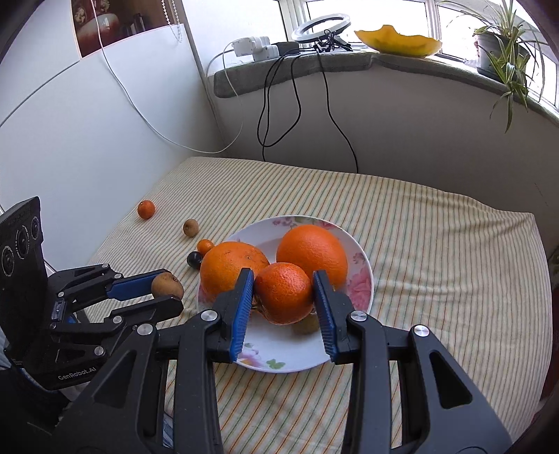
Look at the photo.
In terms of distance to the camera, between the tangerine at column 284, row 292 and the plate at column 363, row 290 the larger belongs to the plate.
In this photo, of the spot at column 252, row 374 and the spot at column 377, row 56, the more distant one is the spot at column 377, row 56.
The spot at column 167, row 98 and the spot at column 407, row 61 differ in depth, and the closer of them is the spot at column 407, row 61.
